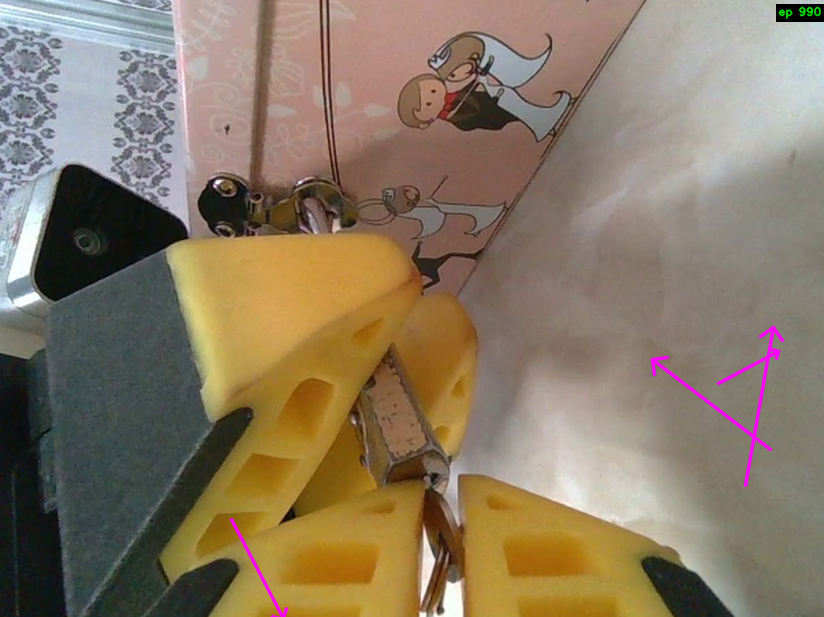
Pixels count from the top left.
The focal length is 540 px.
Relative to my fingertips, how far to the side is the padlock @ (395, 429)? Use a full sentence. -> The horizontal offset in the image from the tool tip to the padlock @ (395, 429) is 8 mm left.
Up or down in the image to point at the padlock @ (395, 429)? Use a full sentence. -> Pointing the TCP at the padlock @ (395, 429) means moving it in the image up.
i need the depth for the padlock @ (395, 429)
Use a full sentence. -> Relative to the camera, the padlock @ (395, 429) sits at a depth of 90 mm.
